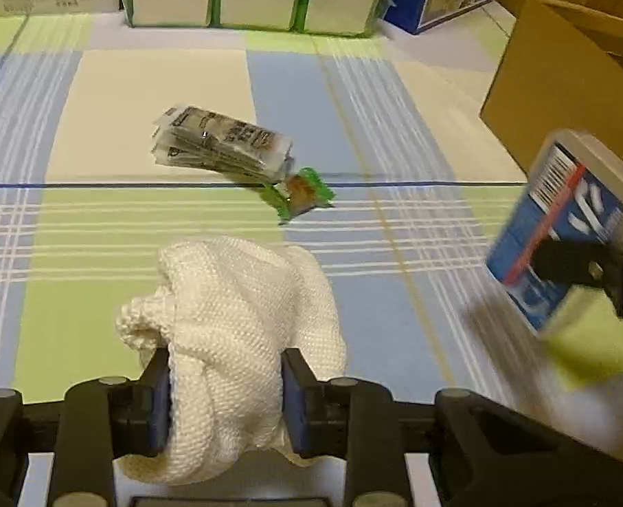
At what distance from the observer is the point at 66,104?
34.6cm

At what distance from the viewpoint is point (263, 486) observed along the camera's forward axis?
20.9cm

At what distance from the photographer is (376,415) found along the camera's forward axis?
0.09 metres

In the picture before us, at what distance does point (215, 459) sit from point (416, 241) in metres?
0.23

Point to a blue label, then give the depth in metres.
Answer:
(568, 217), 0.207 metres

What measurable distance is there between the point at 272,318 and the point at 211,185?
0.19 m

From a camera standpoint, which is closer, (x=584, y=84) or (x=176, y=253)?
(x=176, y=253)

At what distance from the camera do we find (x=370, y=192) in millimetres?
352

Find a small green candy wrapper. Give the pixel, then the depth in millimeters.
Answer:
(300, 193), 322 millimeters

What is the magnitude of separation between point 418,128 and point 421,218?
0.353ft

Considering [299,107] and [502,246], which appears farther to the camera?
[299,107]

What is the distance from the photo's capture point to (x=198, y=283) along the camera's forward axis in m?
0.14

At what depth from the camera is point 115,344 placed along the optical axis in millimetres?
237

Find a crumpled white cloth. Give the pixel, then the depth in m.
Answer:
(237,320), 0.136 m

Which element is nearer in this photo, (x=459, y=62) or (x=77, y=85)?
(x=77, y=85)

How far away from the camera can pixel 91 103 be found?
1.153 ft

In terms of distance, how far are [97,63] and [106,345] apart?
0.27 m

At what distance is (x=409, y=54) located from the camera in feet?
1.67

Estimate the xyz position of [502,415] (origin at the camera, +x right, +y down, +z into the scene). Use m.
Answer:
(0.036, 0.030, 0.088)

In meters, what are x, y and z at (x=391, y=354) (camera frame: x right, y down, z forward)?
(0.044, 0.054, 0.271)
